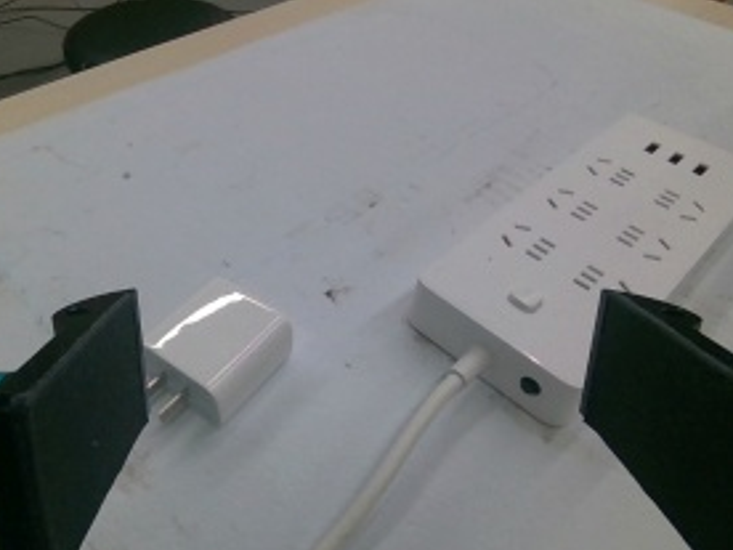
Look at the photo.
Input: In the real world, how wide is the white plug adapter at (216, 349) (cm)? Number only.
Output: 5.7
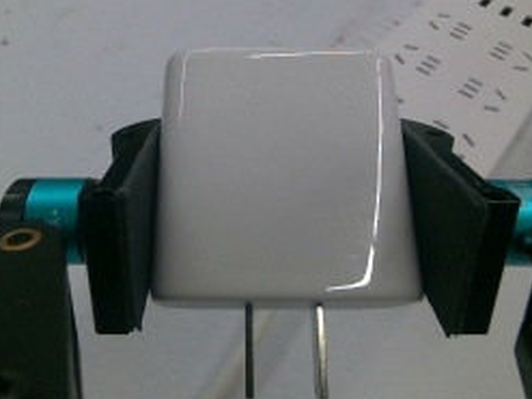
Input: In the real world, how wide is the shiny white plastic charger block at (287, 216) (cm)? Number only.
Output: 5.0
